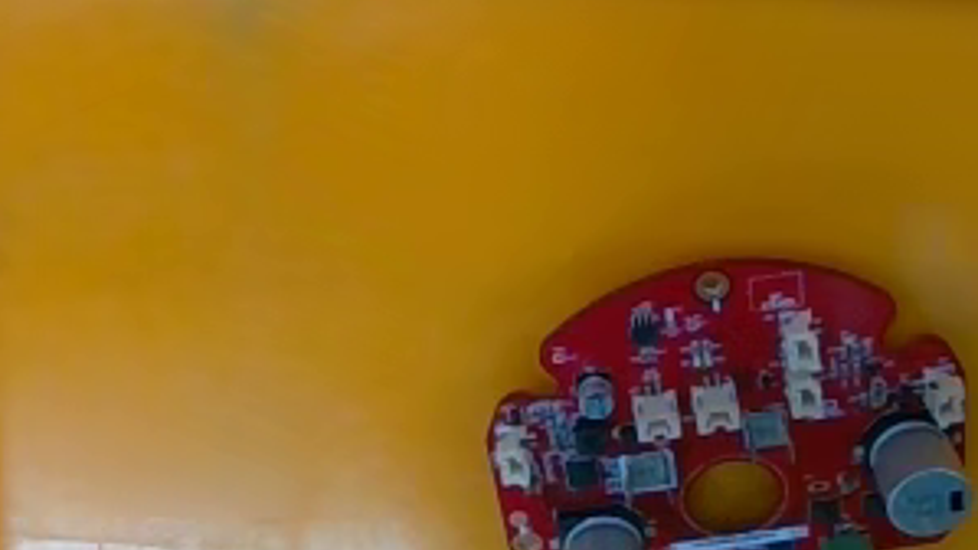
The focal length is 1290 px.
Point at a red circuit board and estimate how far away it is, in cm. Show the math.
Location: (799, 374)
Edges: (489, 445), (963, 445)
Apparent size = 963 - 489 = 474 px
Physical size ≈ 9.1 cm
Depth = focal length * physical size / apparent size = 1290 * 9.1 / 474 = 24.8 cm
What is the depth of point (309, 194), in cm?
24.3
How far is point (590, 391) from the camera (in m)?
0.241
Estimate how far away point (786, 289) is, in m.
0.233
